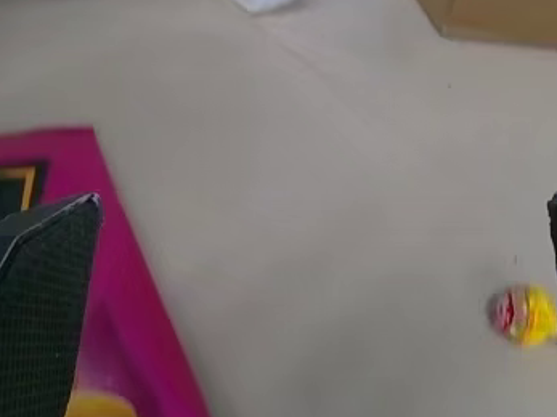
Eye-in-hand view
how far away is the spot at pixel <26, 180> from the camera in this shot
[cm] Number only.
23.5
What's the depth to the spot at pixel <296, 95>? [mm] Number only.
345
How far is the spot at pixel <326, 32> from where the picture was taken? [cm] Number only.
40.1
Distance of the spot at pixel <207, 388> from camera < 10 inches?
Yes.
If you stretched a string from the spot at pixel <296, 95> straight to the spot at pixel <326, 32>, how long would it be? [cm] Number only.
7.9
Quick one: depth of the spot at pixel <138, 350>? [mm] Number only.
201
